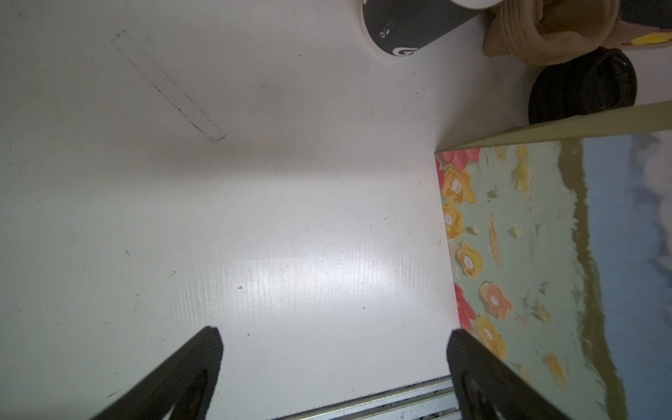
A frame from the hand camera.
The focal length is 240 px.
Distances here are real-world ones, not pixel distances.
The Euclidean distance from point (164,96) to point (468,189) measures 253 mm.
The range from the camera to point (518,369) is 199 mm.
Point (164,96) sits 173 mm from the camera.
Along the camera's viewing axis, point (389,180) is 228 mm out.
